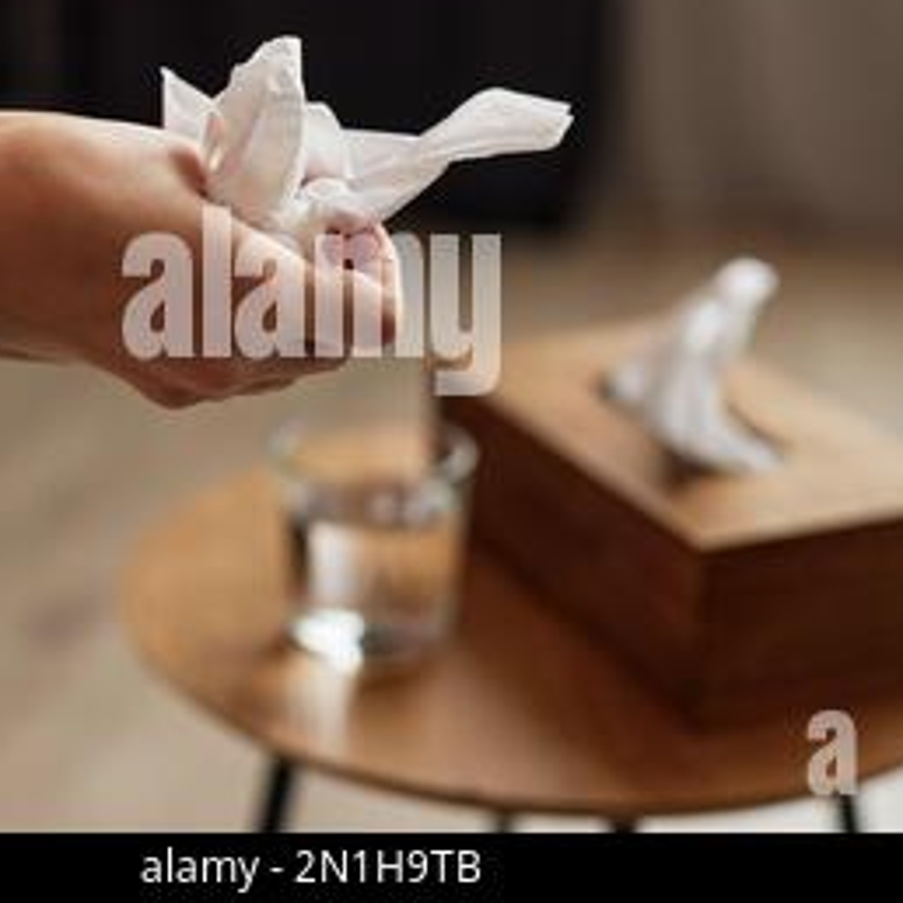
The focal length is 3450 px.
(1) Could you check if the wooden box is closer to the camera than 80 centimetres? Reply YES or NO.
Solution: NO.
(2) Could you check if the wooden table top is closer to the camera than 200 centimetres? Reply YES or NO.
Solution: YES.
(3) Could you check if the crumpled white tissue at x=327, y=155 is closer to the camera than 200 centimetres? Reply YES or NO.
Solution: YES.
